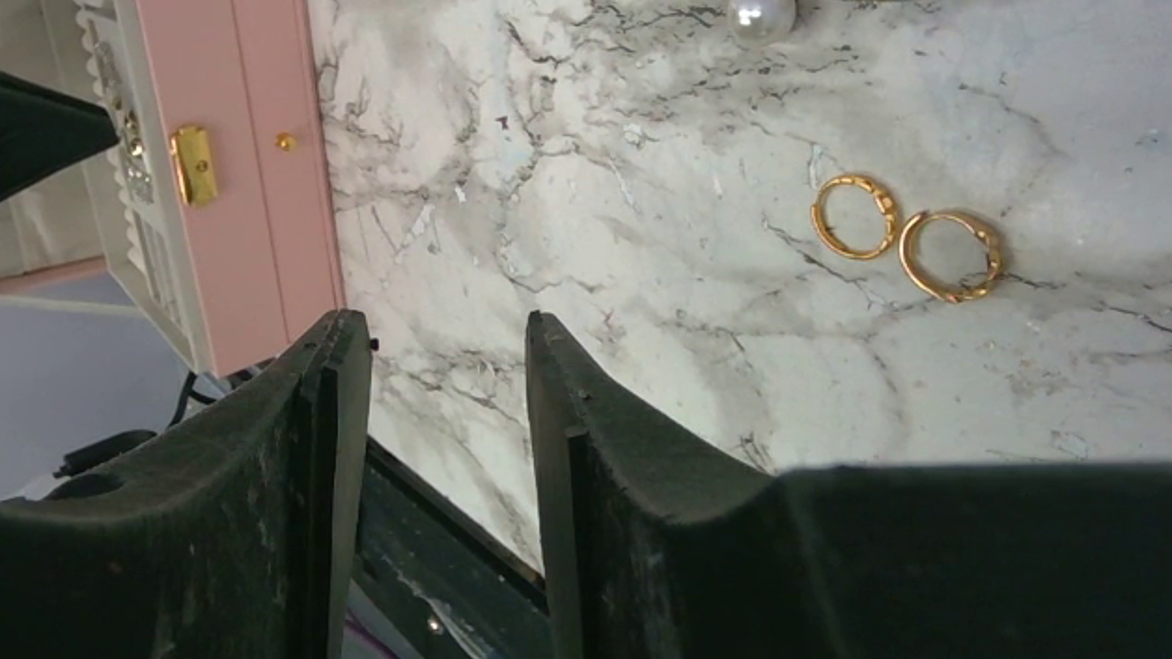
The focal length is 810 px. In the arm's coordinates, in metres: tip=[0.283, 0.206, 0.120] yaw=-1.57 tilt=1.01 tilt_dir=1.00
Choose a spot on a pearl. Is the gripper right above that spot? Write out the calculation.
Pearl: at (762, 10)
Spot straight below the gripper: (787, 199)
Offset right in the picture ~ -0.005 m
Offset up in the picture ~ 0.048 m
Picture right, in the arm's axes = (cos(yaw), sin(yaw)) = (cos(-1.57), sin(-1.57)) = (0.001, -1.000)
Picture up, in the arm's axes = (-sin(yaw), cos(yaw)) = (1.000, 0.001)
Move = offset right * picture right + offset up * picture up = -0.005 * (0.001, -1.000) + 0.048 * (1.000, 0.001) = (0.048, 0.005) m
Goal = tip + move = (0.283, 0.206) + (0.048, 0.005) = (0.331, 0.211) m
Distance to move = sqrt(0.048**2 + 0.005**2) = 0.048 m
Lined up (within 0.02 m)? 0.048 >= 0.02, so no
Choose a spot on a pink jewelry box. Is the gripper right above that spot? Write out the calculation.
Pink jewelry box: at (191, 211)
Spot straight below the gripper: (787, 199)
Offset right in the picture ~ -0.254 m
Offset up in the picture ~ -0.064 m
Picture right, in the arm's axes = (cos(yaw), sin(yaw)) = (cos(-1.57), sin(-1.57)) = (0.001, -1.000)
Picture up, in the arm's axes = (-sin(yaw), cos(yaw)) = (1.000, 0.001)
Move = offset right * picture right + offset up * picture up = -0.254 * (0.001, -1.000) + (-0.064) * (1.000, 0.001) = (-0.064, 0.254) m
Goal = tip + move = (0.283, 0.206) + (-0.064, 0.254) = (0.219, 0.460) m
Distance to move = sqrt((-0.064)**2 + 0.254**2) = 0.262 m
Lined up (within 0.02 m)? 0.262 >= 0.02, so no
